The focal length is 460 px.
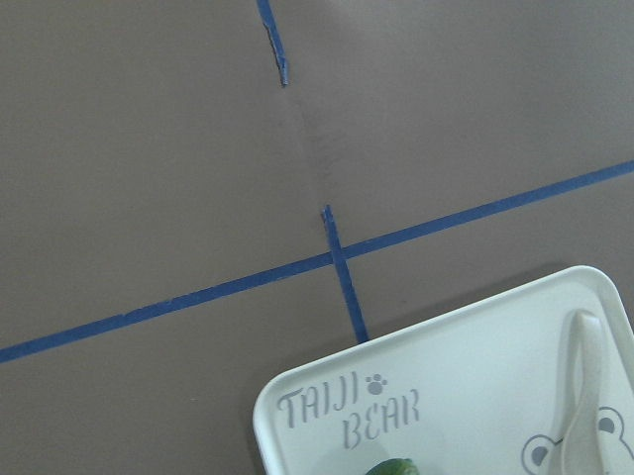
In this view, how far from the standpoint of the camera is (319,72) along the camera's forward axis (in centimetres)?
38.3

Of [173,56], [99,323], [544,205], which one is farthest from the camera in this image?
[544,205]

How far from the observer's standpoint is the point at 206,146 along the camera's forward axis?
0.364 meters

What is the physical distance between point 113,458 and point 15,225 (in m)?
0.185

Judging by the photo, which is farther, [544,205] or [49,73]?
[544,205]

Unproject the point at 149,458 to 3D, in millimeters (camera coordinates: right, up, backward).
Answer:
(-121, -158, -332)

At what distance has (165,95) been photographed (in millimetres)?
365

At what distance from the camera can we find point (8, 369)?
328 millimetres

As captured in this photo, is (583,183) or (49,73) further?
(583,183)

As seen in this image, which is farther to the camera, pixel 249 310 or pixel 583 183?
pixel 583 183

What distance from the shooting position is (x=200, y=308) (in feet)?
1.144

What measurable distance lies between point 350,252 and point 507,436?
191mm

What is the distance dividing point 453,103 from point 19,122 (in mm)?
347

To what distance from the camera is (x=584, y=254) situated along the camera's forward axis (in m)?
0.392

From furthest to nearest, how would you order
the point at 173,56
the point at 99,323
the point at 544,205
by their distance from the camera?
the point at 544,205 → the point at 173,56 → the point at 99,323

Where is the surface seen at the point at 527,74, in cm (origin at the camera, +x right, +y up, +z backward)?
(18.5, 14.6, -40.6)

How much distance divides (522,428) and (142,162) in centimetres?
36.5

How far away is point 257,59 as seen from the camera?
0.378m

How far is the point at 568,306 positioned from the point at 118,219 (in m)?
0.368

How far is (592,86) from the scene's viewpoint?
1.353 ft

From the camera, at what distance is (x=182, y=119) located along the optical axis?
0.365 meters

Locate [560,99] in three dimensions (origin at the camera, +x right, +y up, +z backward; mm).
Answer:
(215, 125, -407)

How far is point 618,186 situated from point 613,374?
0.162 metres
